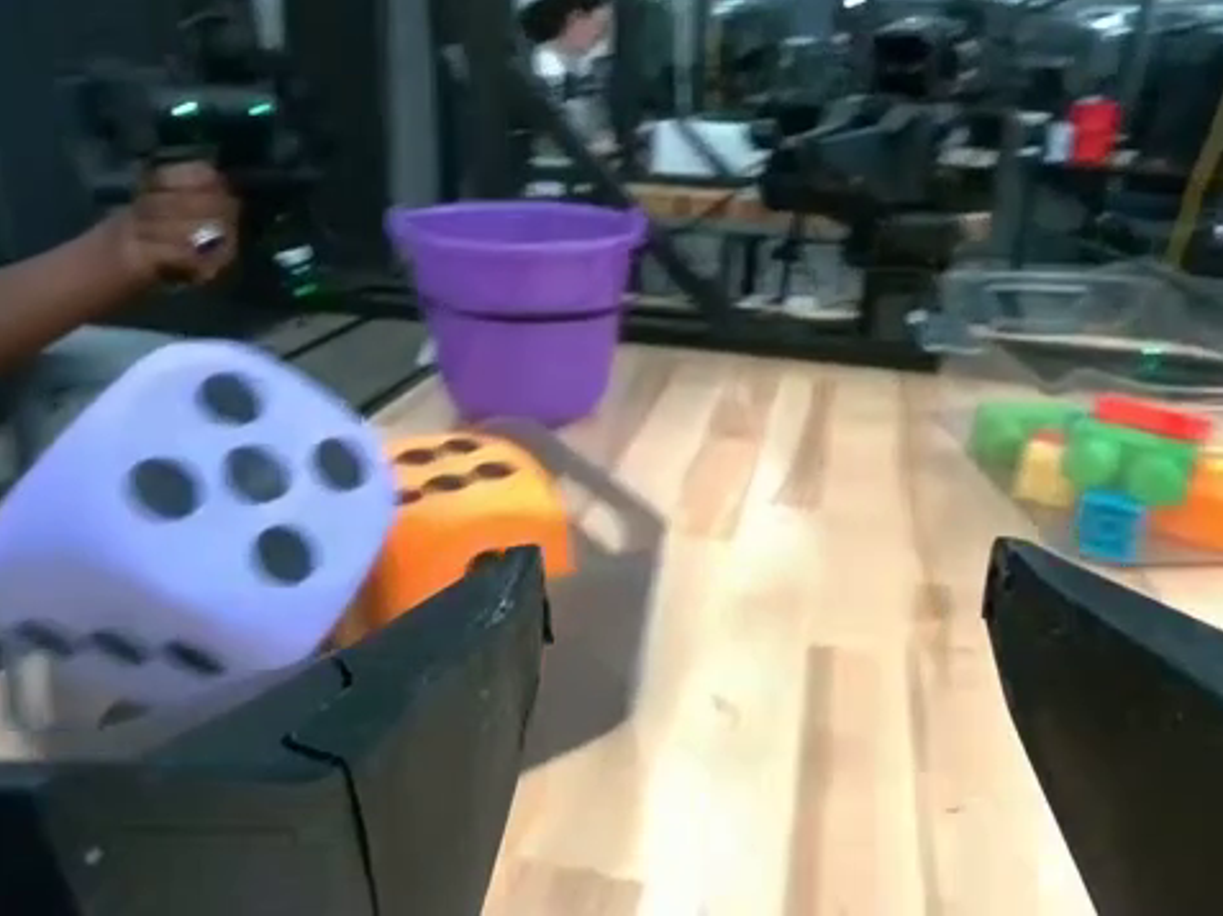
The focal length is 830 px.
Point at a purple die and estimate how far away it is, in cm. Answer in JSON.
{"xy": [173, 555], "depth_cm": 20.2}
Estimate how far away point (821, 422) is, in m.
0.616
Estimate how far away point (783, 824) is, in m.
0.288
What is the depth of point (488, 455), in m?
0.346
